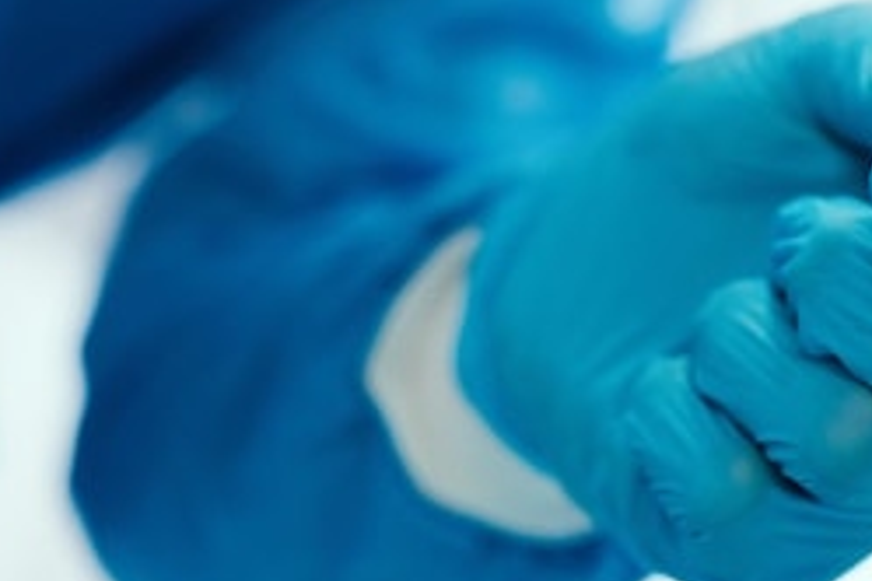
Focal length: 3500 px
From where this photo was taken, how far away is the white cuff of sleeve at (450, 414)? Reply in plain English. Its depth is about 77.1 centimeters.
